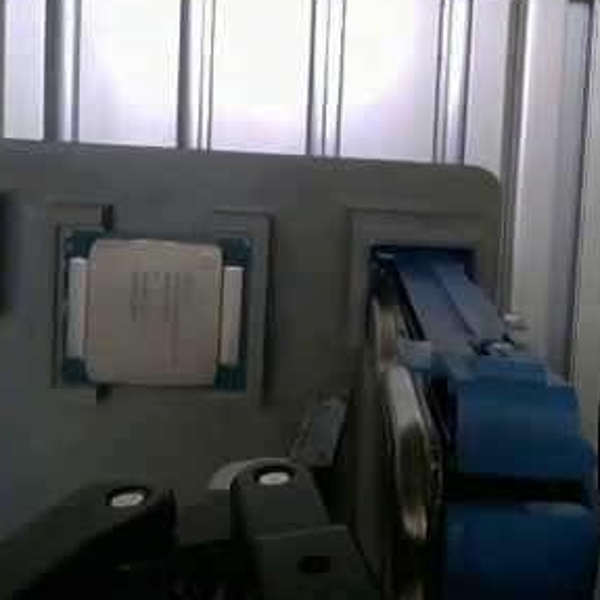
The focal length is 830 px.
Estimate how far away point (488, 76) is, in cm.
26.0
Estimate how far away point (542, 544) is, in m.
0.105
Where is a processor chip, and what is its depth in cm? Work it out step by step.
Position in the image: (151, 295)
Edges: (71, 310), (220, 314)
Size in the image = √((220 - 71)² + (314 - 310)²) = 149 px
Real size ≈ 4.2 cm
Distance from the camera = focal length × real size / size in the image = 830 × 4.2 / 149 = 23.4 cm
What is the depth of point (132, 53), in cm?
24.8
